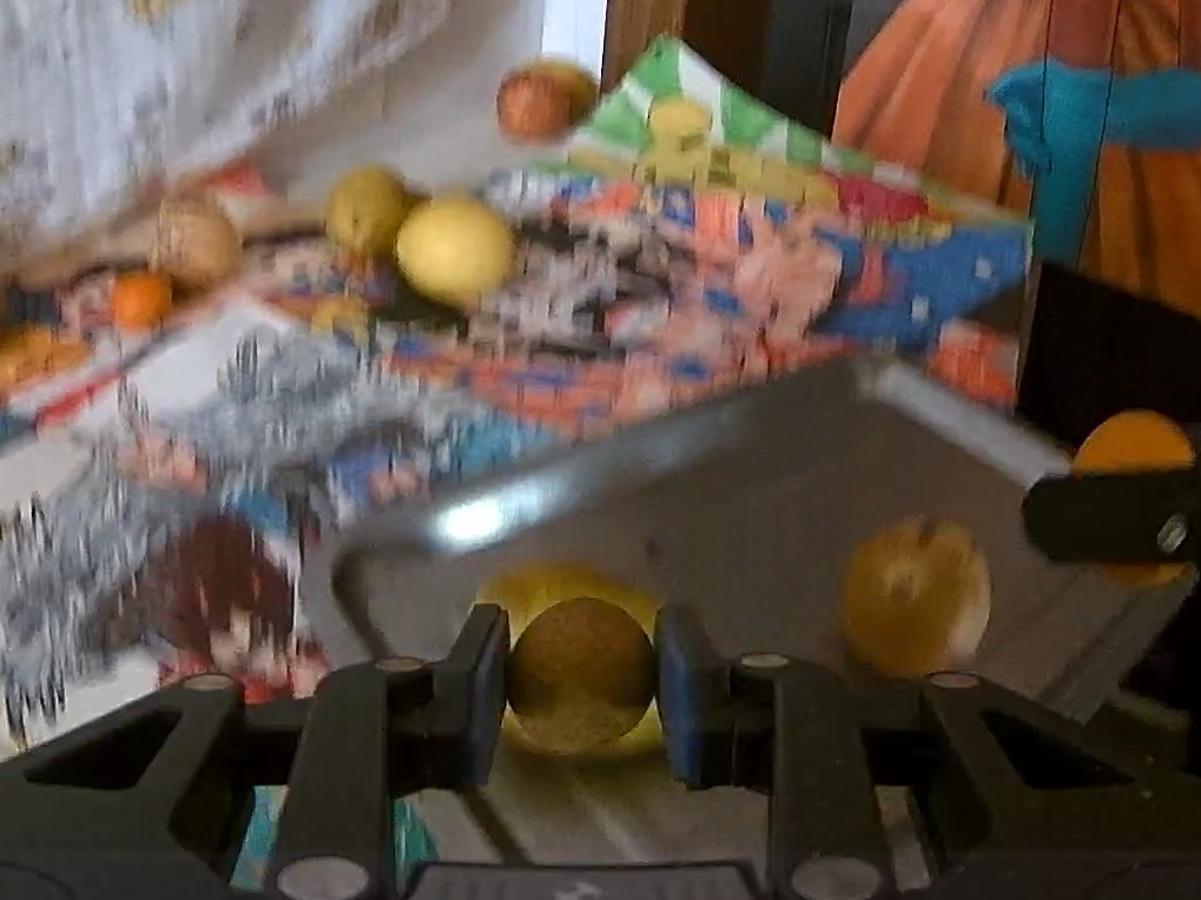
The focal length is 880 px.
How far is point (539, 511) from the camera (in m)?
0.323
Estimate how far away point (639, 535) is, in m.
0.320
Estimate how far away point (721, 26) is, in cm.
79.9
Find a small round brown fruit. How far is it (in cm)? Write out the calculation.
Position in the image: (582, 674)
Edges: (582, 597), (582, 753)
Size in pixels = 753 − 597 = 156 px
Actual size ≈ 2.7 cm
Depth = focal length × actual size / size in pixels = 880 × 2.7 / 156 = 15.2 cm
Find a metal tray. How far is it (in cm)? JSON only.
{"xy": [733, 509], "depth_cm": 33.6}
